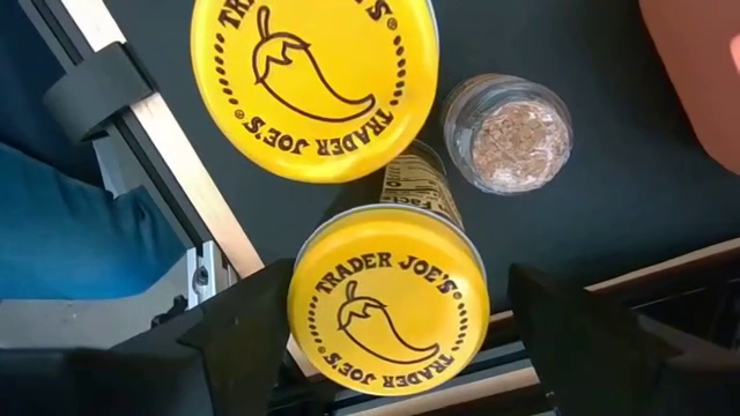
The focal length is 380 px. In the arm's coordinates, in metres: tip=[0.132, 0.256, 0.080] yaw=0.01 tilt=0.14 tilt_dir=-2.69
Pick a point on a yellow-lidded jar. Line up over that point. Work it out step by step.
Yellow-lidded jar: at (387, 303)
Spot straight below the gripper: (407, 273)
Offset right in the picture ≈ -0.004 m
Offset up in the picture ≈ 0.007 m, after correcting for the viewing angle (in raw pixels, the point is below the landing spot)
Picture right, in the arm's axes = (cos(yaw), sin(yaw)) = (cos(0.01), sin(0.01)) = (1.000, 0.010)
Picture up, in the arm's axes = (-sin(yaw), cos(yaw)) = (-0.010, 1.000)
Move = offset right × picture right + offset up × picture up = -0.004 × (1.000, 0.010) + 0.007 × (-0.010, 1.000) = (-0.004, 0.007) m
Goal = tip + move = (0.132, 0.256) + (-0.004, 0.007) = (0.128, 0.263) m
Length of the move = √((-0.004)² + 0.007²) = 0.008 m
Lined up before the move (within 0.02 m)? 0.008 < 0.02, so yes
